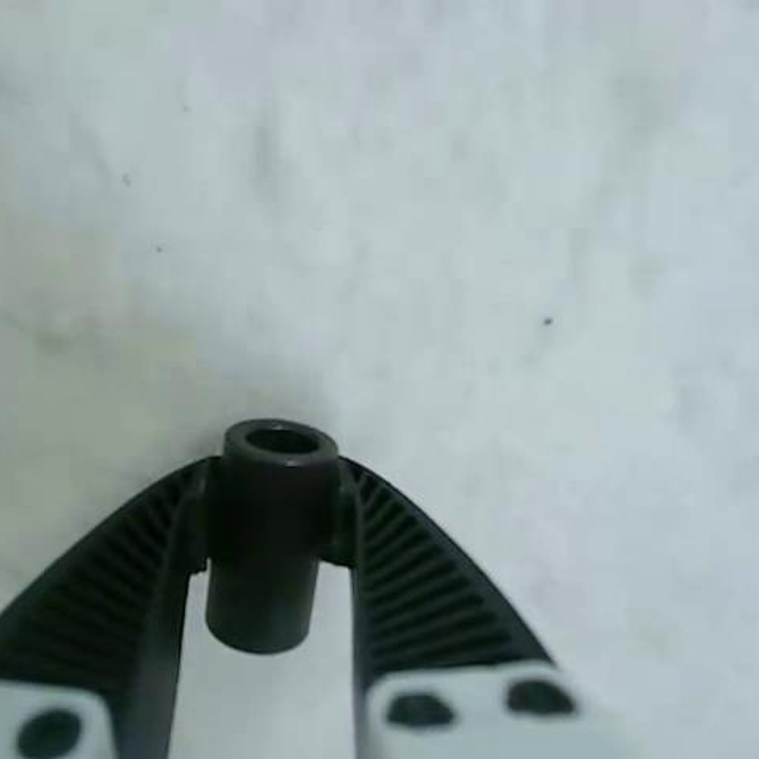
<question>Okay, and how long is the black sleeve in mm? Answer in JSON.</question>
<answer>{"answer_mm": 38}</answer>
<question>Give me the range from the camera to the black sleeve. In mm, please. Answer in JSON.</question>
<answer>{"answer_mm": 109}</answer>
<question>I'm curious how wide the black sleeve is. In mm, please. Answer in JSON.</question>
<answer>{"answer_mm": 18}</answer>
